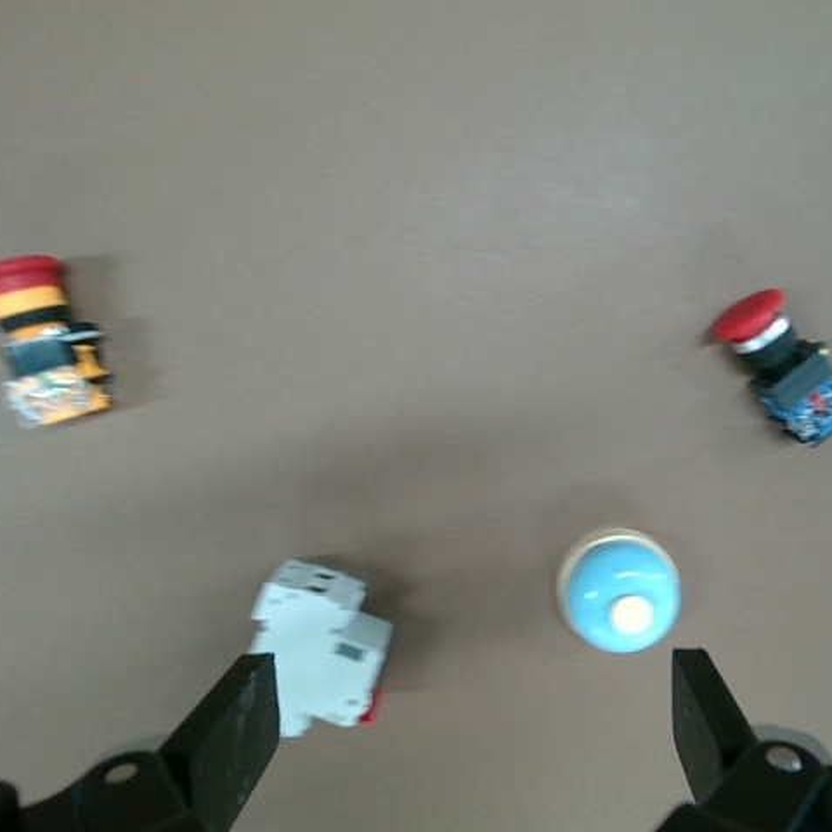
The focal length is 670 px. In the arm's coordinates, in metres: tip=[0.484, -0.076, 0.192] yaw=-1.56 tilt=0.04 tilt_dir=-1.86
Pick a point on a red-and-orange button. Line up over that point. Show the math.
Red-and-orange button: at (40, 357)
Going straight down, the gripper lands at: (480, 483)
Gap right in the image ≈ -0.204 m
Gap up in the image ≈ 0.072 m
Image right, in the arm's axes = (cos(yaw), sin(yaw)) = (cos(-1.56), sin(-1.56)) = (0.011, -1.000)
Image up, in the arm's axes = (-sin(yaw), cos(yaw)) = (1.000, 0.011)
Move = gap right × image right + gap up × image up = -0.204 × (0.011, -1.000) + 0.072 × (1.000, 0.011) = (0.070, 0.205) m
New position = tip + move = (0.484, -0.076) + (0.070, 0.205) = (0.554, 0.129) m
Distance to move = √(0.070² + 0.205²) = 0.217 m
Lined up before the move (within 0.02 m)? 0.217 ≥ 0.02, so no
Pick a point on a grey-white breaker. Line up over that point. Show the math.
Grey-white breaker: at (321, 645)
Going straight down, the gripper lands at: (480, 483)
Gap right in the image ≈ -0.081 m
Gap up in the image ≈ -0.072 m
Image right, in the arm's axes = (cos(yaw), sin(yaw)) = (cos(-1.56), sin(-1.56)) = (0.011, -1.000)
Image up, in the arm's axes = (-sin(yaw), cos(yaw)) = (1.000, 0.011)
Move = gap right × image right + gap up × image up = -0.081 × (0.011, -1.000) + (-0.072) × (1.000, 0.011) = (-0.073, 0.080) m
New position = tip + move = (0.484, -0.076) + (-0.073, 0.080) = (0.411, 0.004) m
Distance to move = √((-0.073)² + 0.080²) = 0.108 m
Lined up before the move (within 0.02 m)? 0.108 ≥ 0.02, so no
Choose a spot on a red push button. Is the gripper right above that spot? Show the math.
Red push button: at (782, 364)
Going straight down, the gripper lands at: (480, 483)
Gap right in the image ≈ 0.153 m
Gap up in the image ≈ 0.061 m
Image right, in the arm's axes = (cos(yaw), sin(yaw)) = (cos(-1.56), sin(-1.56)) = (0.011, -1.000)
Image up, in the arm's axes = (-sin(yaw), cos(yaw)) = (1.000, 0.011)
Move = gap right × image right + gap up × image up = 0.153 × (0.011, -1.000) + 0.061 × (1.000, 0.011) = (0.063, -0.152) m
New position = tip + move = (0.484, -0.076) + (0.063, -0.152) = (0.547, -0.228) m
Distance to move = √(0.063² + (-0.152)²) = 0.165 m
Lined up (within 0.02 m)? 0.165 ≥ 0.02, so no
